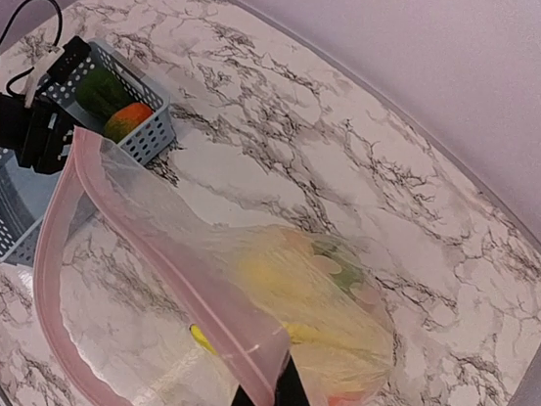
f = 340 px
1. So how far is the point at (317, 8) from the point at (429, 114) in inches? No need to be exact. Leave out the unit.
10
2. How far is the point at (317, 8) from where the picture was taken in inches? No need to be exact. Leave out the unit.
19
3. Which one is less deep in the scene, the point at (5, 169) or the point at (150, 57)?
point at (5, 169)
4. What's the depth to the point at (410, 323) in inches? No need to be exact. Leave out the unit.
15
